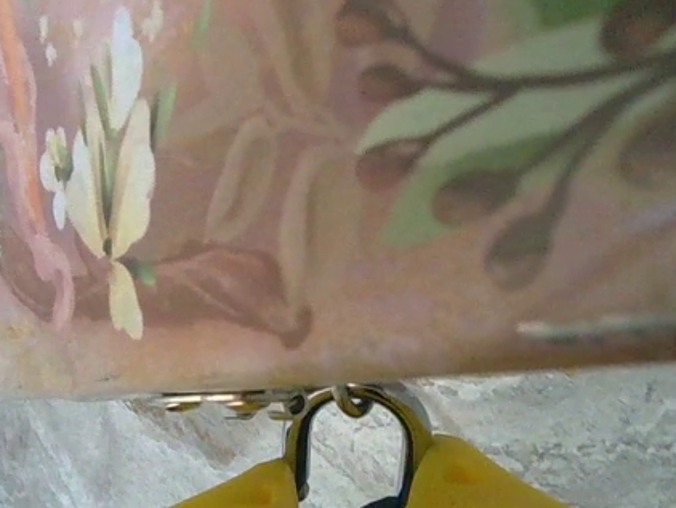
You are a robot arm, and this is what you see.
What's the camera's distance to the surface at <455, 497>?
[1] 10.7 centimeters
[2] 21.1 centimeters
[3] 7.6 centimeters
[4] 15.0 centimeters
3
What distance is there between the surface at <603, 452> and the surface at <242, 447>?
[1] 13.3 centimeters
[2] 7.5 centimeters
1
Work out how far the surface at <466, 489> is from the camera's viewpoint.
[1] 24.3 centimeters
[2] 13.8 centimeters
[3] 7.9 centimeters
3
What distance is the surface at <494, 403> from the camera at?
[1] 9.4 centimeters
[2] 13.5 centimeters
2
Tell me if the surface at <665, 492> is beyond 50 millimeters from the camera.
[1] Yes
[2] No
1
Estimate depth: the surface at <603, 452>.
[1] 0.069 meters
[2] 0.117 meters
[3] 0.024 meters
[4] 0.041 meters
2
